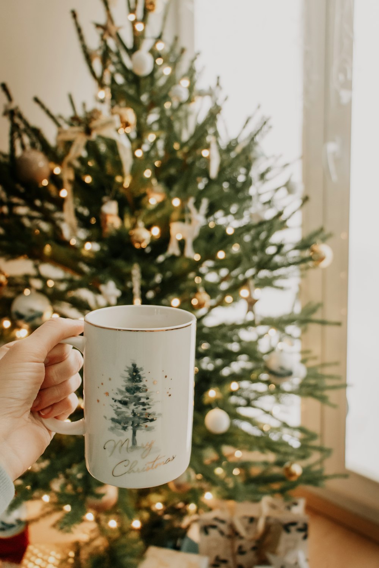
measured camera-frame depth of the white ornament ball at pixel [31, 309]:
1.2 metres
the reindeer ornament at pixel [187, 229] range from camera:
1.2 metres
